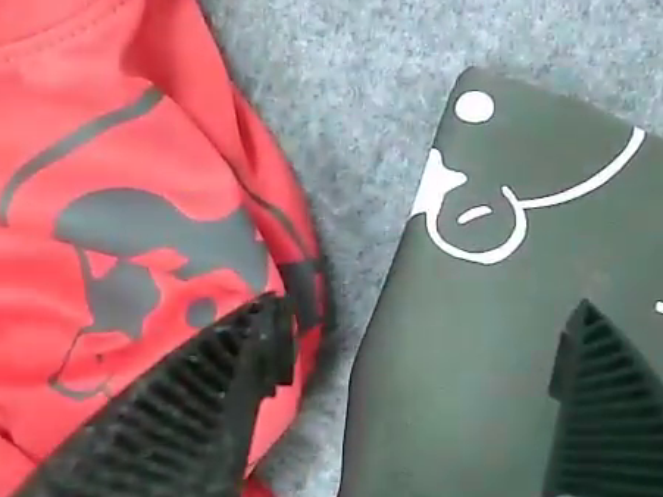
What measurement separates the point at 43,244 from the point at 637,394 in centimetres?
17.0

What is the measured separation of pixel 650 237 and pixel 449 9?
9.5cm

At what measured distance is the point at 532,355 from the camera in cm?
19.1

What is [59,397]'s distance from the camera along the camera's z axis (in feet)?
0.707

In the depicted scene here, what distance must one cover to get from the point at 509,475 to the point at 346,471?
4.7 cm

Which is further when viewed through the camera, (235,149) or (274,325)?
(235,149)

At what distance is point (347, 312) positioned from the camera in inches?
9.25

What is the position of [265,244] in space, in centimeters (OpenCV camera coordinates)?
(-2.0, -0.1, 20.1)

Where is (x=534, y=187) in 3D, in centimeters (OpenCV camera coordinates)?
(6.0, -1.8, 19.6)

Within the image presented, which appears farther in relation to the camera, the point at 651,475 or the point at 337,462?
the point at 337,462

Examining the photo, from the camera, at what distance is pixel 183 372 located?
0.107 meters

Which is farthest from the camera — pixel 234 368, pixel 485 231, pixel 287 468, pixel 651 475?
pixel 287 468

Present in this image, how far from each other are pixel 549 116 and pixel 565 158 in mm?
13

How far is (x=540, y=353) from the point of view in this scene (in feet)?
0.628

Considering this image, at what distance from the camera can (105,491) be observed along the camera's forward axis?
8.5cm

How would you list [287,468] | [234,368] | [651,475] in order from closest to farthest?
1. [651,475]
2. [234,368]
3. [287,468]

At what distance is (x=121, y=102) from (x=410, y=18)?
9.6 centimetres

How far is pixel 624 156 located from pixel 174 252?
13.7cm

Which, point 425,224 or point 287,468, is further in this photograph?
point 287,468

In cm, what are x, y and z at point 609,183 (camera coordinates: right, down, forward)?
(8.1, -1.9, 19.5)

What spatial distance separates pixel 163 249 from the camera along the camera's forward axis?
20.1 centimetres

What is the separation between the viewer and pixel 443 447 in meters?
0.191

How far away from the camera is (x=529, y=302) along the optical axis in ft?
0.633
